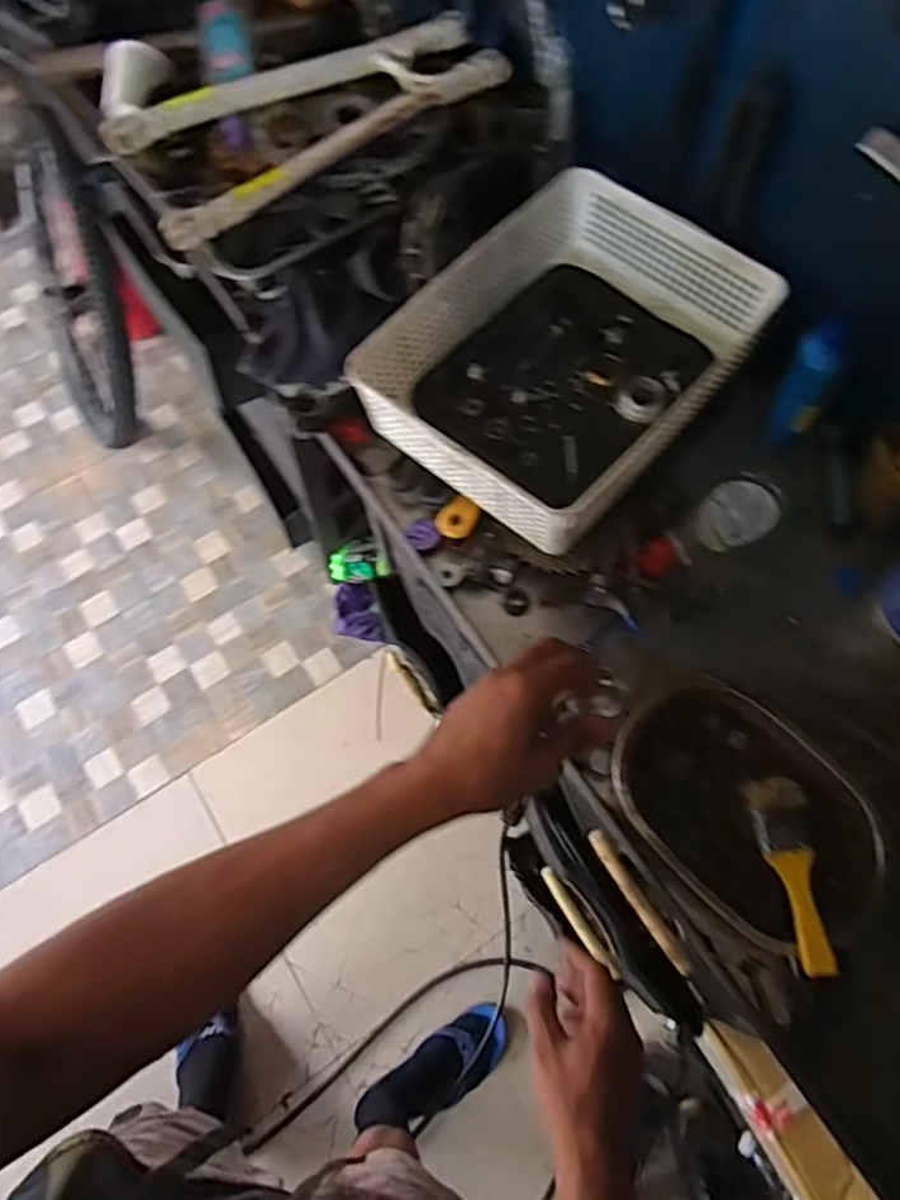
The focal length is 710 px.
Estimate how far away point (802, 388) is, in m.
0.639
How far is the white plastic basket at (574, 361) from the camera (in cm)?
66.2
